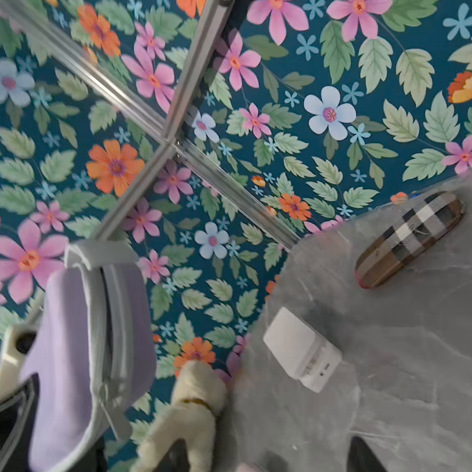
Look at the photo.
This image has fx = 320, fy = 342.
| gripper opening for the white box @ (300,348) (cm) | 6.9 |
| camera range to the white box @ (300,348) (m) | 0.442 |
